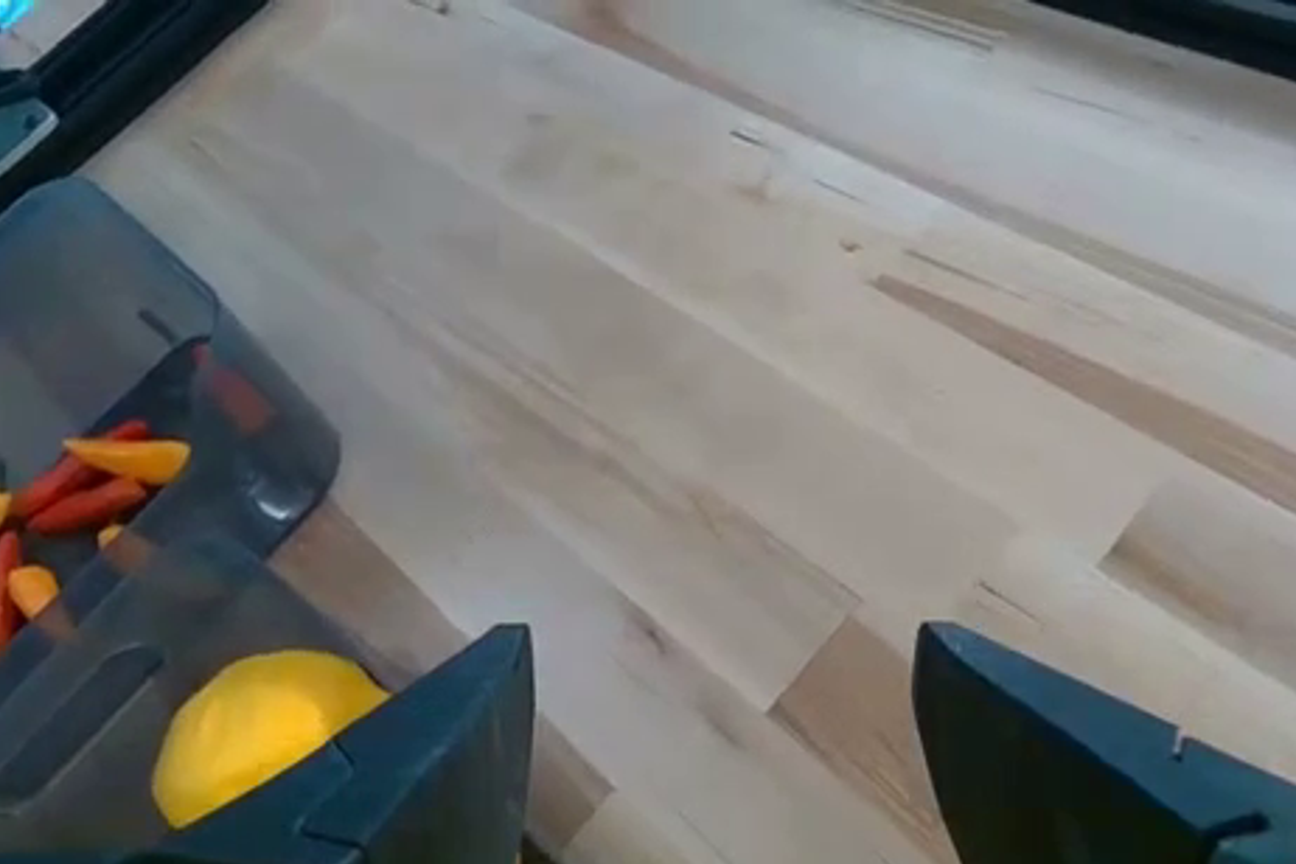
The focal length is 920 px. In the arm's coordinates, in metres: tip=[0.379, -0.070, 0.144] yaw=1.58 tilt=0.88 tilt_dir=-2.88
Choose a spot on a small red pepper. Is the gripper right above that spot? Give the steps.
Small red pepper: at (88, 509)
Spot straight below the gripper: (867, 840)
Gap right in the picture ≈ -0.282 m
Gap up in the picture ≈ 0.128 m
Picture right, in the arm's axes = (cos(yaw), sin(yaw)) = (cos(1.58), sin(1.58)) = (-0.009, 1.000)
Picture up, in the arm's axes = (-sin(yaw), cos(yaw)) = (-1.000, -0.009)
Move = gap right × picture right + gap up × picture up = -0.282 × (-0.009, 1.000) + 0.128 × (-1.000, -0.009) = (-0.125, -0.283) m
Goal = tip + move = (0.379, -0.070) + (-0.125, -0.283) = (0.254, -0.353) m
Distance to move = √((-0.125)² + (-0.283)²) = 0.309 m
Lined up (within 0.02 m)? 0.309 ≥ 0.02, so no
